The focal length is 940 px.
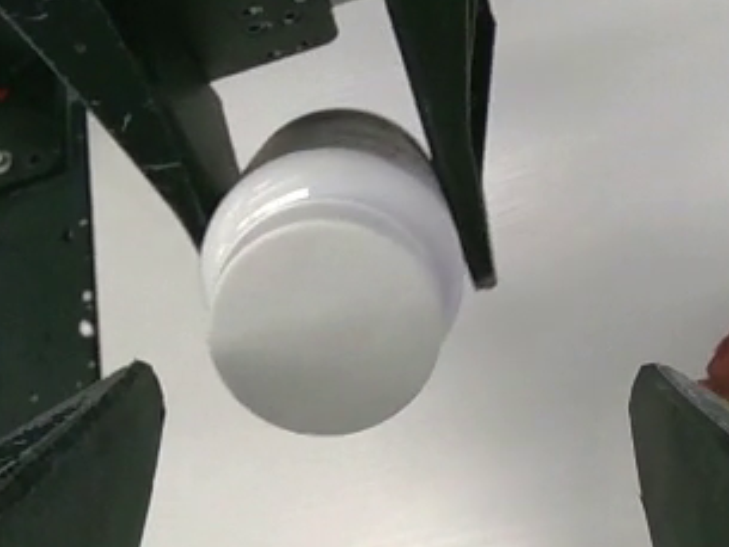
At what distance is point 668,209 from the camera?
42.5 cm

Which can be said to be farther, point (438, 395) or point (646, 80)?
point (646, 80)

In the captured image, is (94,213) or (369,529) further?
(94,213)

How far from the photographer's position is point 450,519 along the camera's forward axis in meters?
0.404

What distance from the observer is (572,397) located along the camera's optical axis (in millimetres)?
407

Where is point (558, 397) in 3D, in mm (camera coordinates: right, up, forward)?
(86, -55, 409)

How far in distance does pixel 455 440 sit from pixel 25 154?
30.2 cm

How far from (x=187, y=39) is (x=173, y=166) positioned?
0.046 m

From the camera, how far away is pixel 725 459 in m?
0.104

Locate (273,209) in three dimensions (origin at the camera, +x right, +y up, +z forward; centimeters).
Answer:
(-1.5, 1.1, 15.9)

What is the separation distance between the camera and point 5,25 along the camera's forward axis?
0.533 m

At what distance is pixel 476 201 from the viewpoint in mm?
214

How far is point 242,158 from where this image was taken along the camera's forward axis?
0.504 meters

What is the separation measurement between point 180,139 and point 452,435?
24.2 centimetres

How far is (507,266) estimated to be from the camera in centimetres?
43.8

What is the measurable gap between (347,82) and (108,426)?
0.400 m

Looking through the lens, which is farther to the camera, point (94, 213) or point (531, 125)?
point (94, 213)
